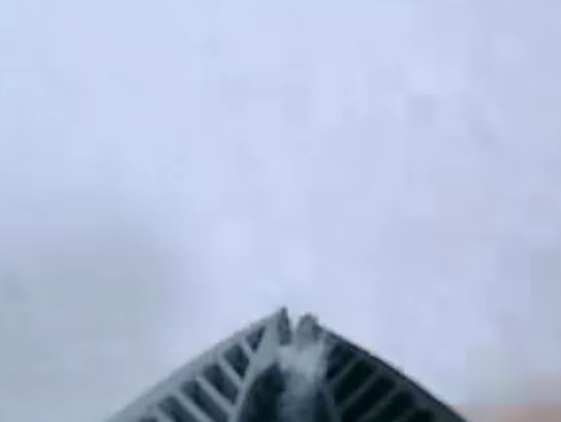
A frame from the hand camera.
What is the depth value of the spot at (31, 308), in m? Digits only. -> 0.170
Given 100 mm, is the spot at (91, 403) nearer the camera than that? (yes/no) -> no
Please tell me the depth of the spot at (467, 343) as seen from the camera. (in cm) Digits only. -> 16.3
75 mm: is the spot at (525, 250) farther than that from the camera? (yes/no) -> yes
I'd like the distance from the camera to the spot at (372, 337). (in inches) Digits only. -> 6.5
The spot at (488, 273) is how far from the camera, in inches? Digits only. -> 6.4
